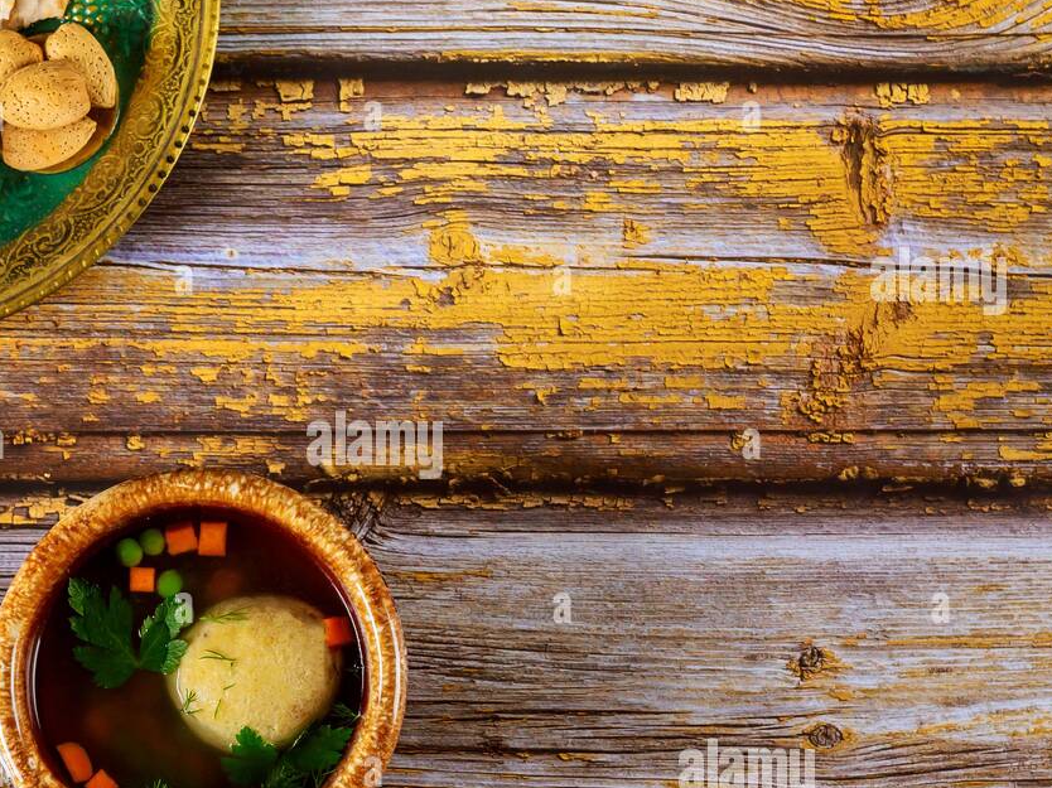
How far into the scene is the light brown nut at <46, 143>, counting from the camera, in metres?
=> 0.517 m
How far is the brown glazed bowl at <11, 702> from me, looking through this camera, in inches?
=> 18.3 in
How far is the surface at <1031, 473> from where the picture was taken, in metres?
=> 0.573 m
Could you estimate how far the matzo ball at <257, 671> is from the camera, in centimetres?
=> 49.9 cm
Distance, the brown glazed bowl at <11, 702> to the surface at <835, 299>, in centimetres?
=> 33.2 cm
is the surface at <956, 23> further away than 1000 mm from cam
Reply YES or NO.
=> NO
